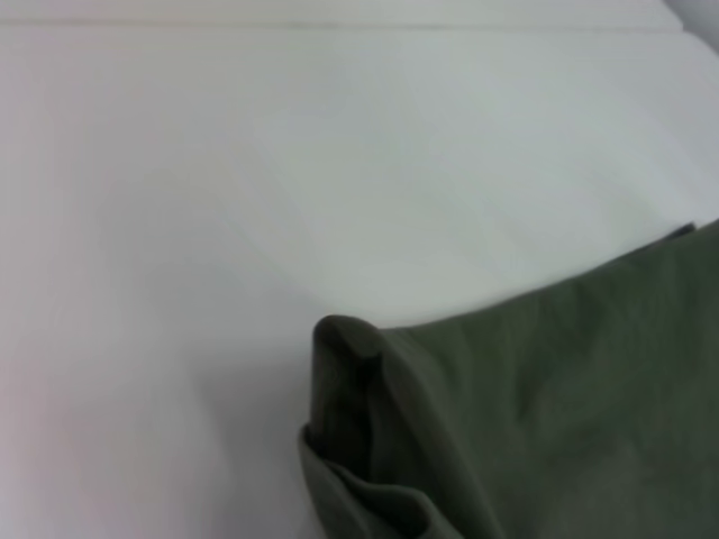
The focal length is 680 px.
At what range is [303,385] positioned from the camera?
1.000 feet

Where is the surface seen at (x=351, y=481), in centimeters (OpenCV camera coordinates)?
(0.0, 8.2, 27.1)

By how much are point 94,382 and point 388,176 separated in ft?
0.725

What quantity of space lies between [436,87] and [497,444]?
0.291 metres

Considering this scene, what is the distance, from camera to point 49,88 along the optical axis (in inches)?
13.60

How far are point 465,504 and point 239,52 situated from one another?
30.1 centimetres

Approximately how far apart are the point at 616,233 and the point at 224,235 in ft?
0.969

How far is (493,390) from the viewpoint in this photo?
335 mm

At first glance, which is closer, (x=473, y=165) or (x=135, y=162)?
(x=135, y=162)

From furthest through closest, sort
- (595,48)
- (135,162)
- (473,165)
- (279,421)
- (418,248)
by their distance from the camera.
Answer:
(595,48) → (473,165) → (418,248) → (135,162) → (279,421)

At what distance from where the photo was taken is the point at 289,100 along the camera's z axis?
1.390ft

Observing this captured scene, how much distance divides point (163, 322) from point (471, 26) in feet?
1.388

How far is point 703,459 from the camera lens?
34.2 centimetres

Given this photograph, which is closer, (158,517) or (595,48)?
(158,517)

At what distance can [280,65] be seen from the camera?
0.440 m

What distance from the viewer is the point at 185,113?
377 millimetres

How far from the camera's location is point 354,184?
0.402m

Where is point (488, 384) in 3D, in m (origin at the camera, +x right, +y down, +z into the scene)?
(0.066, 0.054, 0.335)

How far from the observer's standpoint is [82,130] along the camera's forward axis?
1.109ft

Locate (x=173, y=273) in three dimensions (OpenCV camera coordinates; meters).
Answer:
(-0.081, 0.000, 0.311)

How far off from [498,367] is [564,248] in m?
0.143

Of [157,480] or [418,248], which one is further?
[418,248]

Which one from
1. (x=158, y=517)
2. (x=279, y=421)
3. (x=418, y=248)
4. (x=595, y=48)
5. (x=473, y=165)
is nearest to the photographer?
(x=158, y=517)
